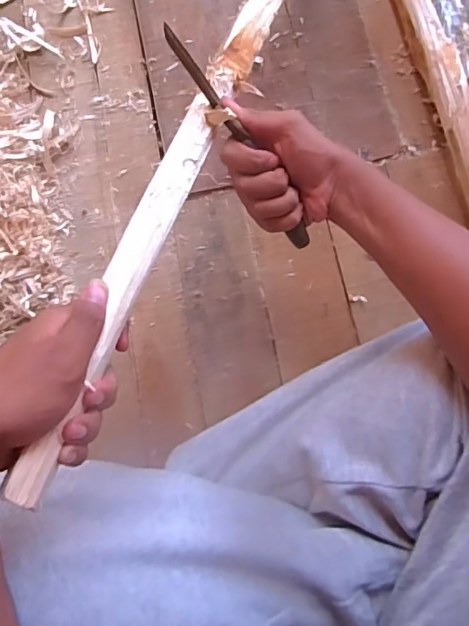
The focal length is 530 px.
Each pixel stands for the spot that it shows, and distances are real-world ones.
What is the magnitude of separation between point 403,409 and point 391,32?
0.47 metres

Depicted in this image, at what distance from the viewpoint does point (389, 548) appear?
44.6 centimetres

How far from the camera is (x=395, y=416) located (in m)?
0.44

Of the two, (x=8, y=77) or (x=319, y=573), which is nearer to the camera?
(x=319, y=573)

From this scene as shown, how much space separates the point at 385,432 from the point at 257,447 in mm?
113

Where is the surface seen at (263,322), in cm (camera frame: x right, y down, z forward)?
(2.9, 0.4, 58.9)

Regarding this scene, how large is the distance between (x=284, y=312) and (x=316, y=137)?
0.749 ft

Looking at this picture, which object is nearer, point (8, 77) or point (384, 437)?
point (384, 437)

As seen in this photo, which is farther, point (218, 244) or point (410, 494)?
point (218, 244)

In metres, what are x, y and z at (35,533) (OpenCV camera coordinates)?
(-0.134, 0.141, 0.377)

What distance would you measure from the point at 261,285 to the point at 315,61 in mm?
288

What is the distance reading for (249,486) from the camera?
487 millimetres

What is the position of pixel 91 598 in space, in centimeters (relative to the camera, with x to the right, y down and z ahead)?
(-9.2, 17.1, 36.5)

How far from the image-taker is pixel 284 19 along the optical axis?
2.030ft

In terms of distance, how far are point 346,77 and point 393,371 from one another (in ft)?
1.19

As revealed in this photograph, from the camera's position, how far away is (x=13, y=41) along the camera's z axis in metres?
0.60

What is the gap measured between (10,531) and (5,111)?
1.486ft

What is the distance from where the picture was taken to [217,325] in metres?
0.59

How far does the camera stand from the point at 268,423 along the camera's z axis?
50.2 cm

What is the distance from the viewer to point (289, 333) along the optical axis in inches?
23.34

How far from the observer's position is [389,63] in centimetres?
62.1
